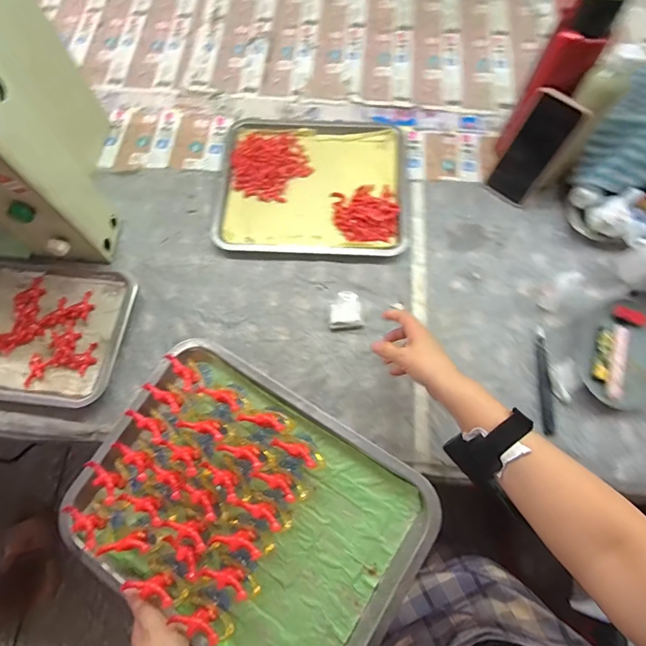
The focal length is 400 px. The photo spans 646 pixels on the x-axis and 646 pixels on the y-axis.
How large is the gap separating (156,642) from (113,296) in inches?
17.25

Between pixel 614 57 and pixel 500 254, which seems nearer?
pixel 614 57

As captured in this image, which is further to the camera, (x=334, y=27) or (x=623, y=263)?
(x=334, y=27)

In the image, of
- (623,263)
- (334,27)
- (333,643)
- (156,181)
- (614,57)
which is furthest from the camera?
(334,27)

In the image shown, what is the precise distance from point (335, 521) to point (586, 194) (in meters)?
0.595

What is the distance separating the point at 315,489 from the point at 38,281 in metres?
0.525

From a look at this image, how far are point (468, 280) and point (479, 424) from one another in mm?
288

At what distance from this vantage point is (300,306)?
60.2 centimetres

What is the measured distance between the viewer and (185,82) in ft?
2.484

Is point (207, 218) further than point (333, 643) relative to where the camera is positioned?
Yes

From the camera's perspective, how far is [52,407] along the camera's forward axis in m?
0.548

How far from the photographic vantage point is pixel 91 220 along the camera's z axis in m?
0.584

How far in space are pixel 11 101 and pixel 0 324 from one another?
33.0 centimetres

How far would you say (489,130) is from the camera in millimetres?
707

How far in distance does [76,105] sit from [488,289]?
0.695 m

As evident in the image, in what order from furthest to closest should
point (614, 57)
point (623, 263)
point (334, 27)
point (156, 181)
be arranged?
point (334, 27) > point (156, 181) > point (623, 263) > point (614, 57)

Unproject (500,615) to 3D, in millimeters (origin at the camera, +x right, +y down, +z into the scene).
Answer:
(228, 377, 516)

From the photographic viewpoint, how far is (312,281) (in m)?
0.616

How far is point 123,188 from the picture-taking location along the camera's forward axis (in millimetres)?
673

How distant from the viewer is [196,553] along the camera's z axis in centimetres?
39.6

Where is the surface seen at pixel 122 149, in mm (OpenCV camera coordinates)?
(-354, -305, 707)

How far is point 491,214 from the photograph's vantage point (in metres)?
0.656

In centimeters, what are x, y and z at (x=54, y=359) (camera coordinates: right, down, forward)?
(-37.8, 5.2, 56.6)
